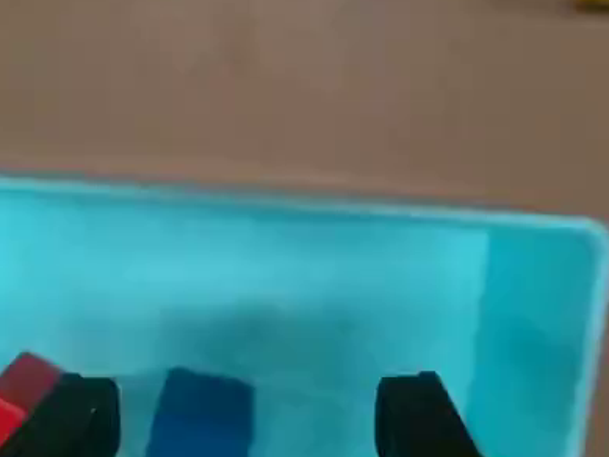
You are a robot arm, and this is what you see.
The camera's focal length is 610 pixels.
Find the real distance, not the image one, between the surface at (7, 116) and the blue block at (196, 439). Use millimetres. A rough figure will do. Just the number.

186

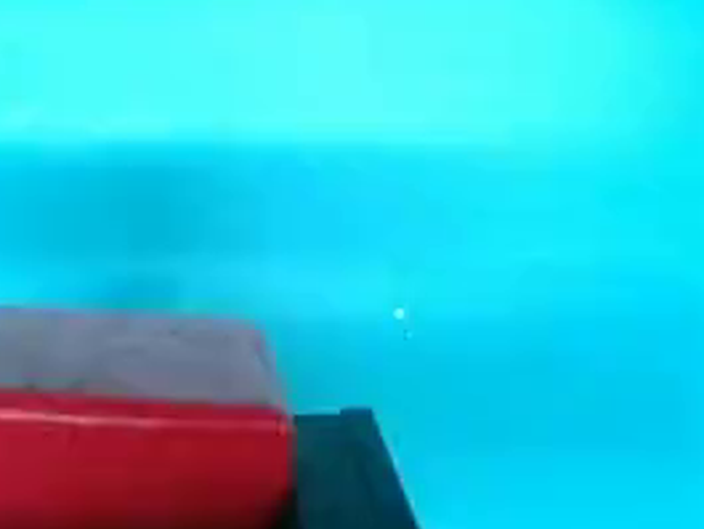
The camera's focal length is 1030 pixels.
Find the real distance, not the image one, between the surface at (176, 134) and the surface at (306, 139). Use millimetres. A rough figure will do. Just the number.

34

